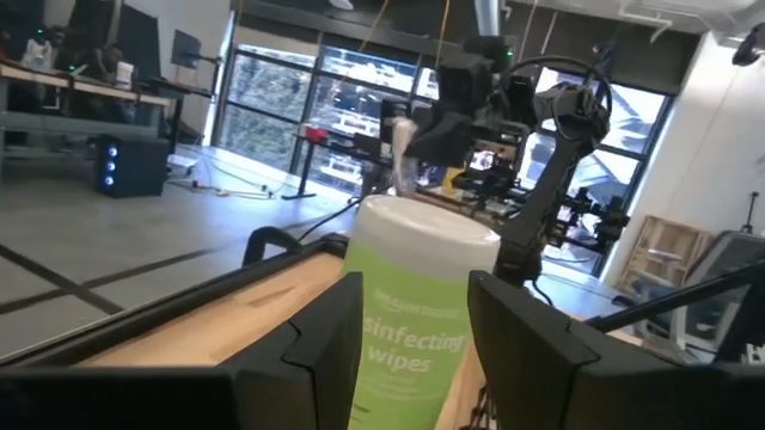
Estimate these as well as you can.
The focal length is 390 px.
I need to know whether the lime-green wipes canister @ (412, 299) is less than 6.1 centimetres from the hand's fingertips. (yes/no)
No.
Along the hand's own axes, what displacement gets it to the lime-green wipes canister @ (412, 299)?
Right 0.7 centimetres, down 7.7 centimetres, forward 11.9 centimetres.
